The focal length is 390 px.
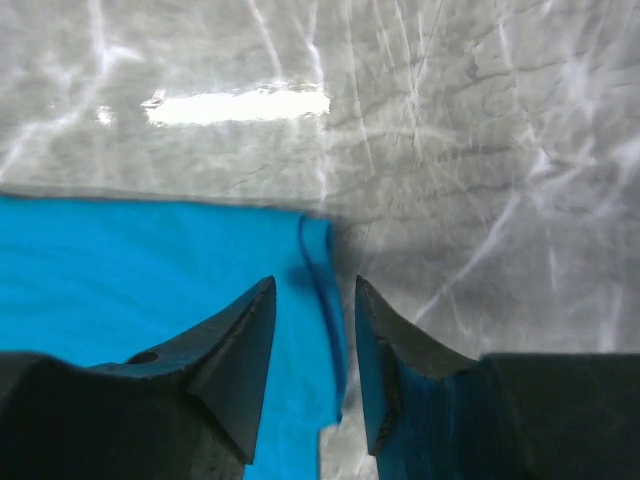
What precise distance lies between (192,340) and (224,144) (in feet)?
0.311

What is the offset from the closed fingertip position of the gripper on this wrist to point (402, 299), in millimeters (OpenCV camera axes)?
(35, 6, 8)

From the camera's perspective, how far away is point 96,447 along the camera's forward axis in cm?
4.3

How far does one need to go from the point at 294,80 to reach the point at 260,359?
9.7cm

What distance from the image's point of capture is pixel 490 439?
0.109 ft

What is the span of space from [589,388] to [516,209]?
11.3cm

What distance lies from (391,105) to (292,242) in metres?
0.064

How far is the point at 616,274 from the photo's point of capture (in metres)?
0.131

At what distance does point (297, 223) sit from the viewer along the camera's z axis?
6.19 inches

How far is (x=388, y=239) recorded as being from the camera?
15.1cm

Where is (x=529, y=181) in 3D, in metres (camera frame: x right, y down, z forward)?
(0.067, -0.019, 0.130)

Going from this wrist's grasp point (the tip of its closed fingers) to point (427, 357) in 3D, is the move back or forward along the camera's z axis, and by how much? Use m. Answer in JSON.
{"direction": "back", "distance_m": 0.073}

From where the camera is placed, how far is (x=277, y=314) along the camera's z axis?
0.173 metres

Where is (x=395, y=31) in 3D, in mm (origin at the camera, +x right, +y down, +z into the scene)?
(22, -67, 127)

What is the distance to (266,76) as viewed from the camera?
145 mm

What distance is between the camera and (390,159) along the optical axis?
0.463 ft

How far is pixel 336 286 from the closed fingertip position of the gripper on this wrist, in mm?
16

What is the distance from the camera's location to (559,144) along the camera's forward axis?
12.4 centimetres

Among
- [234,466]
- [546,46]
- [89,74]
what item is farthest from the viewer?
[89,74]

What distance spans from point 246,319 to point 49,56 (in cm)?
15.9

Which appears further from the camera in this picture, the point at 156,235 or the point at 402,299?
the point at 156,235

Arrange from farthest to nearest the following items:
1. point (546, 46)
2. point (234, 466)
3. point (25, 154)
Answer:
point (25, 154) → point (546, 46) → point (234, 466)

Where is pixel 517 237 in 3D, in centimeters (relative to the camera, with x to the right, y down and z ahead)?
(6.6, 0.0, 13.7)

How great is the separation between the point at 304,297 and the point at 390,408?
10.1 cm

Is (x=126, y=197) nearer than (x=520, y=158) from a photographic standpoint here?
No

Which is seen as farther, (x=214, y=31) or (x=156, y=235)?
(x=156, y=235)

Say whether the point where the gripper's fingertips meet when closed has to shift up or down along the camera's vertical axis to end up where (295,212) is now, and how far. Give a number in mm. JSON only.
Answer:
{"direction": "up", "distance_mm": 29}
